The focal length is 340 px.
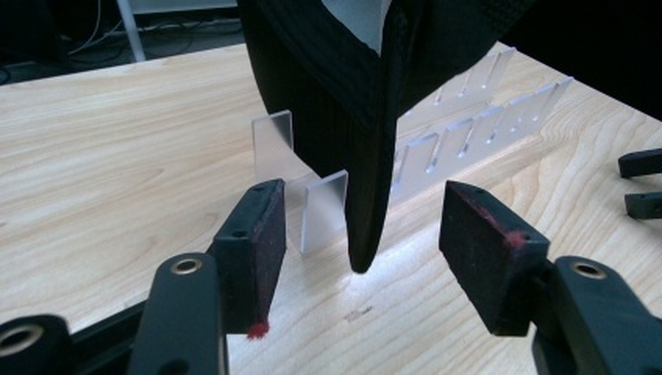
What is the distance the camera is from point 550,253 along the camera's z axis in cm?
25.4

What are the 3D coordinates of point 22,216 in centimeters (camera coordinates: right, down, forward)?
(-20.5, 1.8, 22.1)

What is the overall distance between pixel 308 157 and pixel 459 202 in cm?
15.4

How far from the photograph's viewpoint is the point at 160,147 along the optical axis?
11.04 inches

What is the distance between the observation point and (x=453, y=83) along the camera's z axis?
1.077 ft

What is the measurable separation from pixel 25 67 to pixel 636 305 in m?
1.93

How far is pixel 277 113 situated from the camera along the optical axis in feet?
0.72

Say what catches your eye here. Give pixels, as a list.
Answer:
- clear rack dividers (325, 211)

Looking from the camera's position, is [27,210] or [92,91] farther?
[92,91]

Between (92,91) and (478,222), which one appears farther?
(92,91)

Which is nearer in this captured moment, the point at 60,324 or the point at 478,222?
the point at 60,324

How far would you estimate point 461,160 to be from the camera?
288 mm

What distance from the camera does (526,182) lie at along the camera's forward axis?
308 mm

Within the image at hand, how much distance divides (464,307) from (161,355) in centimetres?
20.8

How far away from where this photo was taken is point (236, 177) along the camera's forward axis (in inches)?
10.57

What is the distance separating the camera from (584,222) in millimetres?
280

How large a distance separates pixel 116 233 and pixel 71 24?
1.75 metres

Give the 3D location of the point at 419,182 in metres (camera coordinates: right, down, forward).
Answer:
(0.068, -0.006, 0.264)
